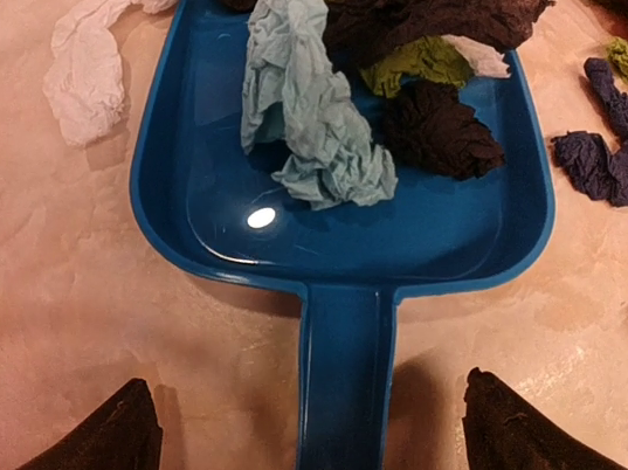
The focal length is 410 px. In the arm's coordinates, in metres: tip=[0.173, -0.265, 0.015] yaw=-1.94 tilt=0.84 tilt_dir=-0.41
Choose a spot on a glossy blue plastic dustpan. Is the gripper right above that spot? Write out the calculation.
Glossy blue plastic dustpan: pixel (209, 208)
Where the gripper would land: (311, 401)
Gap right in the picture ≈ -0.028 m
Gap up in the picture ≈ 0.053 m
Picture right, in the arm's axes = (cos(yaw), sin(yaw)) = (cos(-1.94), sin(-1.94)) = (-0.361, -0.933)
Picture up, in the arm's axes = (-sin(yaw), cos(yaw)) = (0.933, -0.361)
Move = gap right × picture right + gap up × picture up = -0.028 × (-0.361, -0.933) + 0.053 × (0.933, -0.361) = (0.060, 0.007) m
New position = tip + move = (0.173, -0.265) + (0.060, 0.007) = (0.233, -0.258) m
Length of the move = √(0.060² + 0.007²) = 0.060 m
Lined up (within 0.02 m)? 0.060 ≥ 0.02, so no
